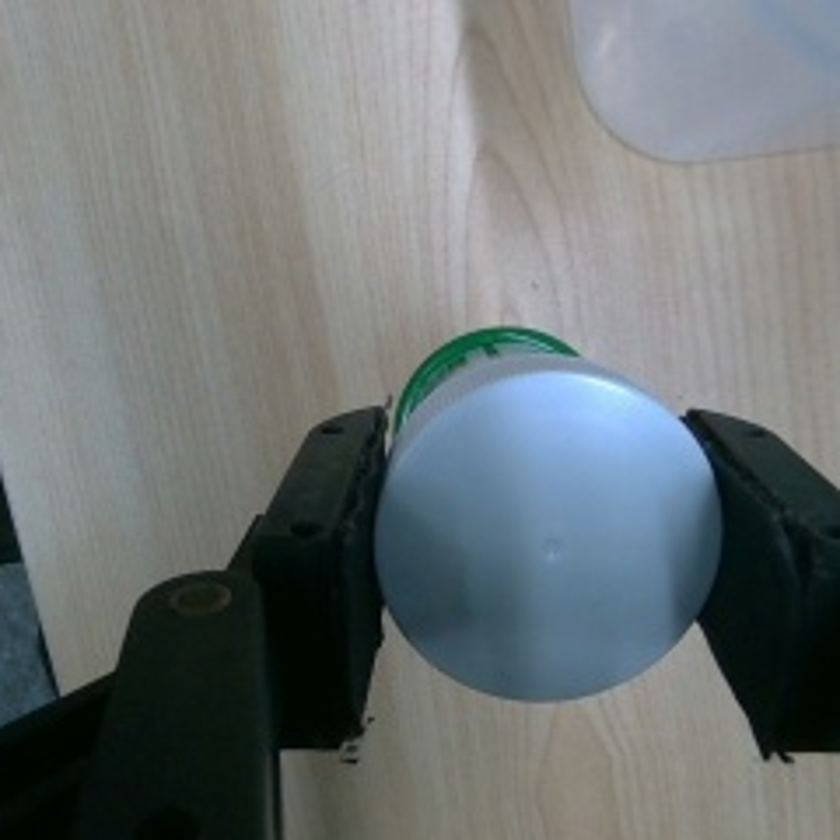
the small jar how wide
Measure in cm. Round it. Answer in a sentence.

The span of the small jar from edge to edge is 4 cm.

